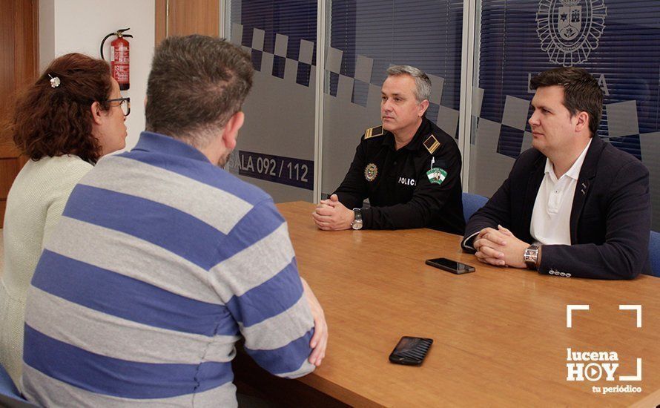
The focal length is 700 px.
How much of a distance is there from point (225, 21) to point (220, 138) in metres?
4.68

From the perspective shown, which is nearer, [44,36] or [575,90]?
[575,90]

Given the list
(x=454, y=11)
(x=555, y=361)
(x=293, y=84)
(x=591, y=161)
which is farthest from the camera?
(x=293, y=84)

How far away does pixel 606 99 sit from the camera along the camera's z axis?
360 cm

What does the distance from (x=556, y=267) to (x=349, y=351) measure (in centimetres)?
93

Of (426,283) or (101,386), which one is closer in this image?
(101,386)

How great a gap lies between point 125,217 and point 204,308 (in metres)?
0.21

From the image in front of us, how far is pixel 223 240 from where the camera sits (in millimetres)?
1218

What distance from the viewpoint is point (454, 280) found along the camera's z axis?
2.12 meters

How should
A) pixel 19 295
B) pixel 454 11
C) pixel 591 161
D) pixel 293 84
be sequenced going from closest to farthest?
pixel 19 295 < pixel 591 161 < pixel 454 11 < pixel 293 84

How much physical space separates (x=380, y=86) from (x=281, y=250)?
3.46 metres

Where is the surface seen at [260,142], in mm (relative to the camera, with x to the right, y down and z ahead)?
(-543, -479, 5523)

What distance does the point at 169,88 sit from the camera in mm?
1337

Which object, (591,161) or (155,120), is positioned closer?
(155,120)

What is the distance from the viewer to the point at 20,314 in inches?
71.4

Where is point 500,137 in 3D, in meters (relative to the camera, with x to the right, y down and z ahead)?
(0.98, -0.38, 4.03)

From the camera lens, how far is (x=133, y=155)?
4.39ft

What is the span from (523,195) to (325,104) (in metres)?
2.57

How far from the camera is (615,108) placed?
357 cm

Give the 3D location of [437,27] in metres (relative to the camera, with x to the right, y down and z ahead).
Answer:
(0.66, -1.08, 4.29)

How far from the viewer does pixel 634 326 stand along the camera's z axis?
1722mm

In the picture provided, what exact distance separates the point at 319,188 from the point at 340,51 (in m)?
0.98

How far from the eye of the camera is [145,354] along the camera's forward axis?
123cm
